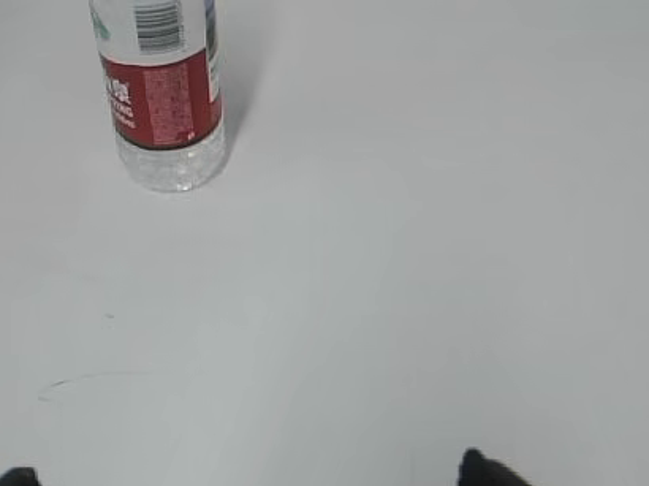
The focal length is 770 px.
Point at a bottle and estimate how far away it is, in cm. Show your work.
Position in the image: (162, 95)
Edges: (107, 98), (220, 90)
Size in the image = sqrt((220 - 107)^2 + (98 - 90)^2) = 113 px
Actual size ≈ 6.0 cm
Depth = focal length * actual size / size in the image = 770 * 6.0 / 113 = 40.9 cm
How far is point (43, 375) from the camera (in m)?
0.389
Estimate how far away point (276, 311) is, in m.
0.409
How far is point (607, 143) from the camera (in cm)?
47.9
